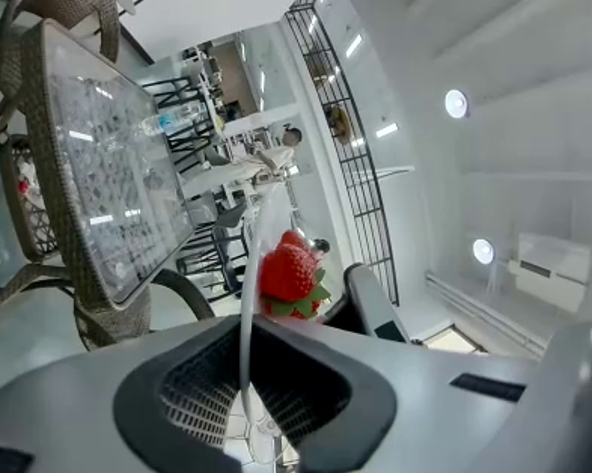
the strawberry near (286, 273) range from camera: 13 cm
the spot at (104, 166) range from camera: 36 cm
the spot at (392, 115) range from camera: 538 cm
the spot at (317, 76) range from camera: 426 cm
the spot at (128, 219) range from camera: 42 cm
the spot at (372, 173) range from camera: 481 cm
